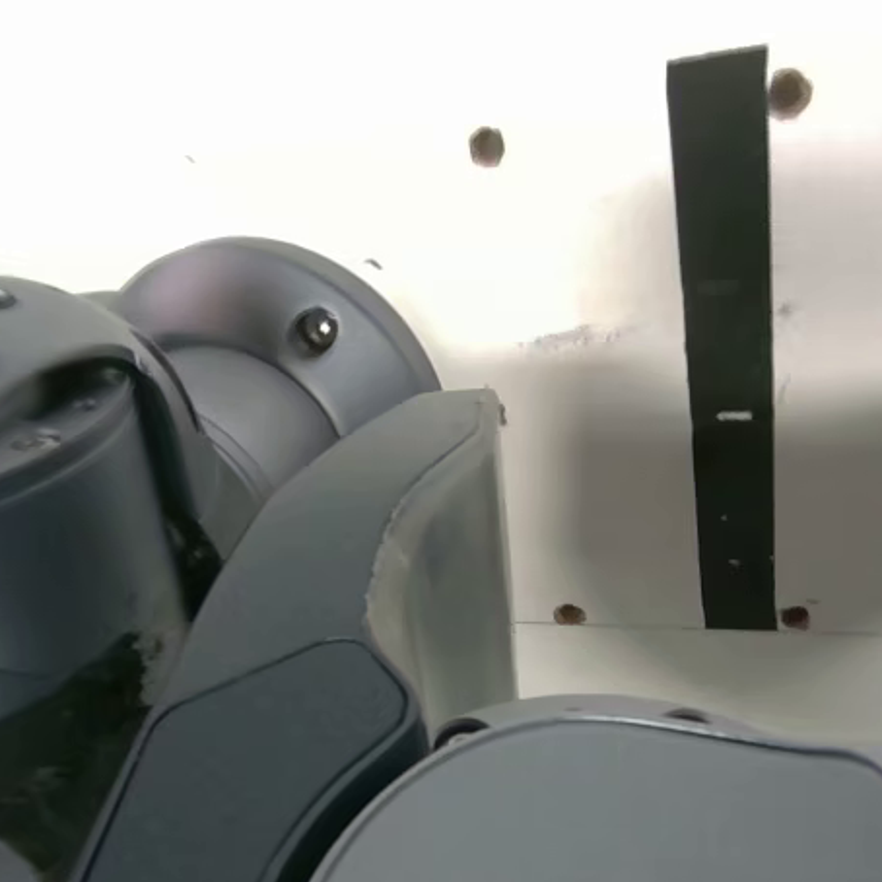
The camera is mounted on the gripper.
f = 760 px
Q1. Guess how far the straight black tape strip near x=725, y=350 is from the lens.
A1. 18.2 cm.

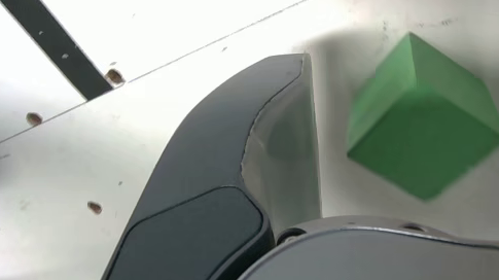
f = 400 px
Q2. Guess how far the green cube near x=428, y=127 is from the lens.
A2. 13.5 cm.

